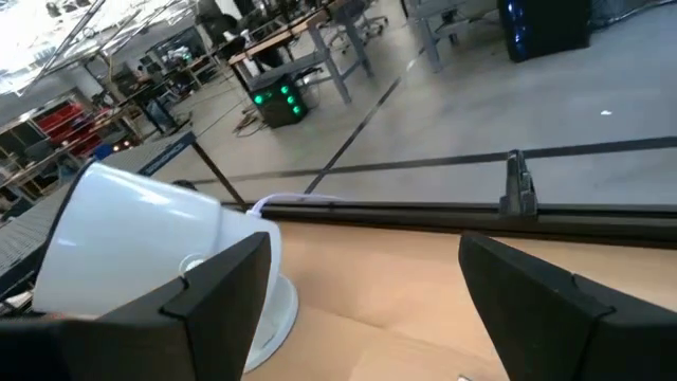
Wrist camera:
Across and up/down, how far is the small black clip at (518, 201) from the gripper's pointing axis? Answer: right by 12.5 centimeters and down by 4.4 centimeters
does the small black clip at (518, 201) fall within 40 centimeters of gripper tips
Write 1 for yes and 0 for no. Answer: 1
